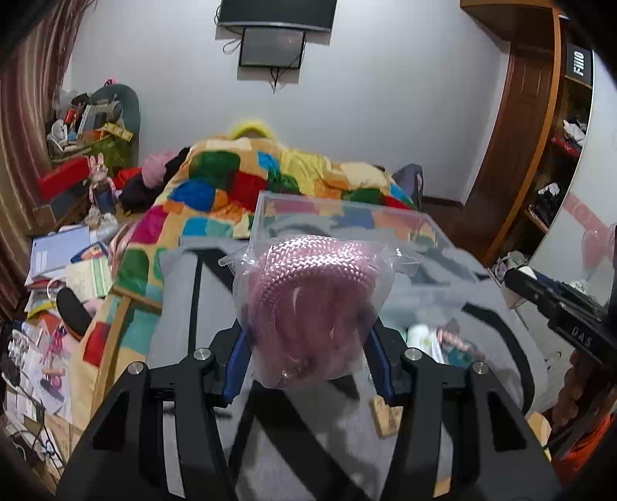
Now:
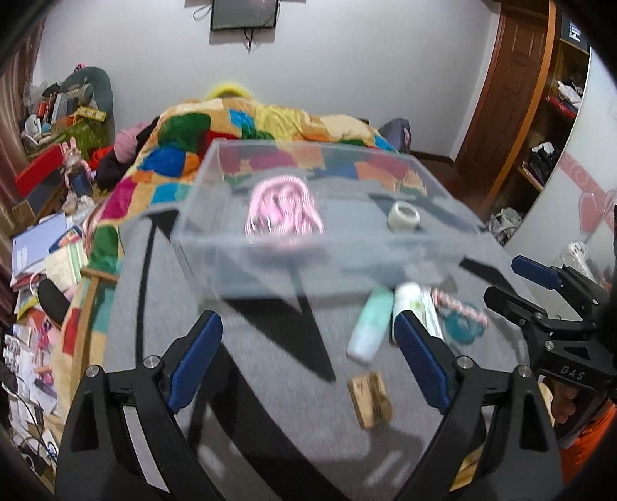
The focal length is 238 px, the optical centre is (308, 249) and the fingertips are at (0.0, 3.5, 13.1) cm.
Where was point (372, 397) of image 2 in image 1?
[389, 412]
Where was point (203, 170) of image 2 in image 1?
[256, 224]
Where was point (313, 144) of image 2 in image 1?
[336, 196]
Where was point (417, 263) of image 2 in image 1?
[426, 308]
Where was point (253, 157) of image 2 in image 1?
[285, 205]
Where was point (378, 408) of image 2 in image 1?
[393, 420]
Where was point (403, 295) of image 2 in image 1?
[415, 334]
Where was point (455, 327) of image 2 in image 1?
[456, 360]
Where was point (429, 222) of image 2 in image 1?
[438, 272]
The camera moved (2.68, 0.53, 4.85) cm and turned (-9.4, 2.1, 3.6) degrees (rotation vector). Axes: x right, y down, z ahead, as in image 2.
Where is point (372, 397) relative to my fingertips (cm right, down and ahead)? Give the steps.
Same point in image 1: (389, 412)
Lens distortion: too large to triangulate
Estimated depth ≈ 13.8 cm
Right of the camera ≈ 4.5 cm
Down from the camera ≈ 10.4 cm
From the fingertips = (right, down, depth) - fingertips = (4.5, 10.4, 13.8) - (0.0, 3.5, 13.1) = (4.5, 6.9, 0.7) cm
Is that point where the fingertips would close? no
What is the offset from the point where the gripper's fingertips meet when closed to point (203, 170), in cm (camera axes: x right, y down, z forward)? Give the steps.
Same point in image 1: (256, 224)
Lens distortion: too large to triangulate
Estimated depth ≈ 18.5 cm
Right of the camera ≈ -9.2 cm
Down from the camera ≈ -6.9 cm
From the fingertips = (right, down, depth) - fingertips = (-9.2, -6.9, 18.5) - (0.0, 3.5, 13.1) = (-9.2, -10.4, 5.4) cm
Is that point where the fingertips would close? no
